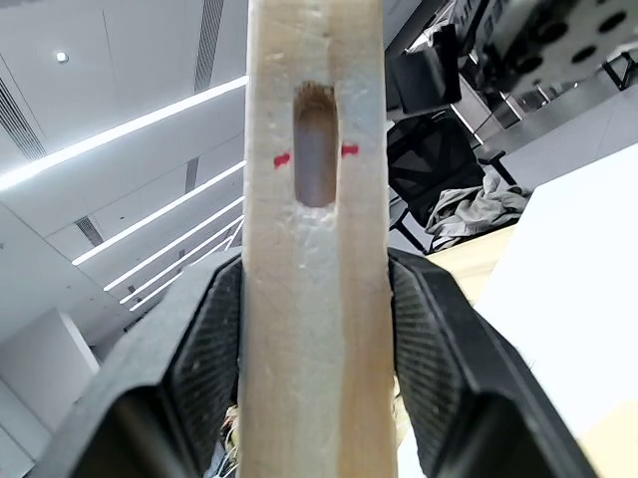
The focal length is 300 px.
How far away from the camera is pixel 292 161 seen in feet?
0.273

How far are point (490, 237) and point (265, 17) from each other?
36.58 inches

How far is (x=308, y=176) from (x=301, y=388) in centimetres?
5.7

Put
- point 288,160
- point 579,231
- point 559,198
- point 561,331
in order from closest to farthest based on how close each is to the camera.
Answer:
1. point 288,160
2. point 561,331
3. point 579,231
4. point 559,198

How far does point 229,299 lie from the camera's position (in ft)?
0.242

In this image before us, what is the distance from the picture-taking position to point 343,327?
0.256 feet

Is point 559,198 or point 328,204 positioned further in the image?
point 559,198

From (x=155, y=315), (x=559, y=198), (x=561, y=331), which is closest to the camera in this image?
(x=155, y=315)

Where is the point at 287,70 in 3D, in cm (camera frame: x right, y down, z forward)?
(-0.8, -5.1, 8.8)

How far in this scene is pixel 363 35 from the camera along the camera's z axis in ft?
0.298

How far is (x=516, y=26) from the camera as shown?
100 millimetres

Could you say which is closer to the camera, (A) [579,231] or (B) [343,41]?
(B) [343,41]

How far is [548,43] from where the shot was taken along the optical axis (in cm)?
10.2

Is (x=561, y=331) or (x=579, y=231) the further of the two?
(x=579, y=231)

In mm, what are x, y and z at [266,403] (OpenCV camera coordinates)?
(-13, 40, 76)

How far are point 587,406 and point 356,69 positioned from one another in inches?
17.45

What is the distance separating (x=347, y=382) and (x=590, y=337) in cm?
48.7

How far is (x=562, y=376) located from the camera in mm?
382

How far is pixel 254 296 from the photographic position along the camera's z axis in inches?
3.10

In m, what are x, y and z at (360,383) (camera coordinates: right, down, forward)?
(0.011, 0.035, 0.077)

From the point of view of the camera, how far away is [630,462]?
0.266 meters

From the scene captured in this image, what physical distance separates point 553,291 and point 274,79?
60.6cm
